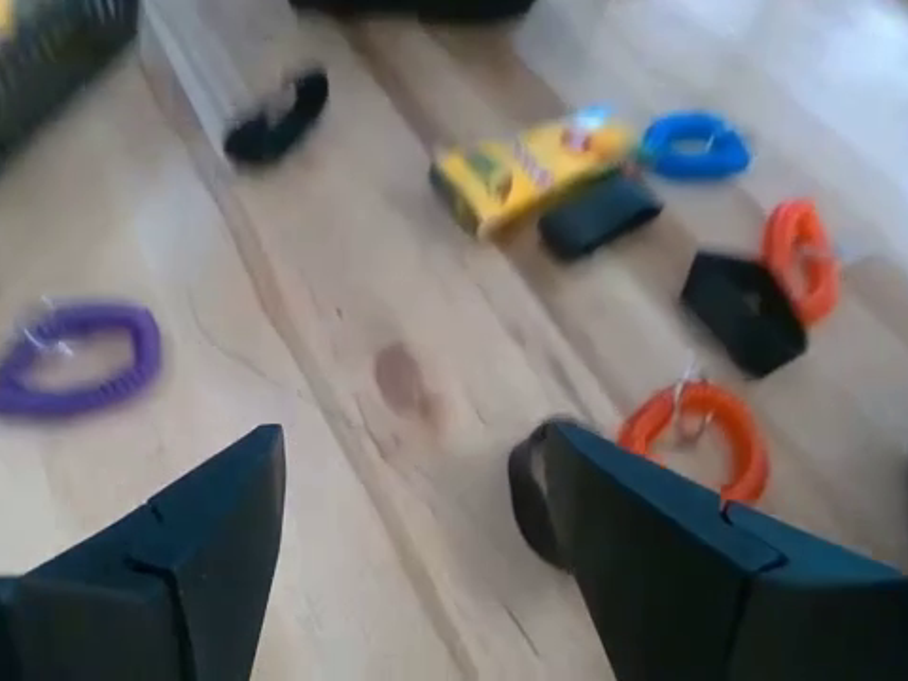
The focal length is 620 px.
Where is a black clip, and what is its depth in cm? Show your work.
Position in the image: (733, 296)
Edges: (697, 253), (790, 361)
Size in pixels = sqrt((790 - 697)^2 + (361 - 253)^2) = 143 px
Physical size: about 5.2 cm
Distance from the camera = focal length * physical size / size in pixels = 620 * 5.2 / 143 = 22.5 cm
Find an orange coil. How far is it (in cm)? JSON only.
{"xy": [797, 246], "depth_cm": 26.3}
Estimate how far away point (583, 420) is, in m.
0.214
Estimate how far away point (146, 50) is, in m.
0.297
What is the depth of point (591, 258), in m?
0.255
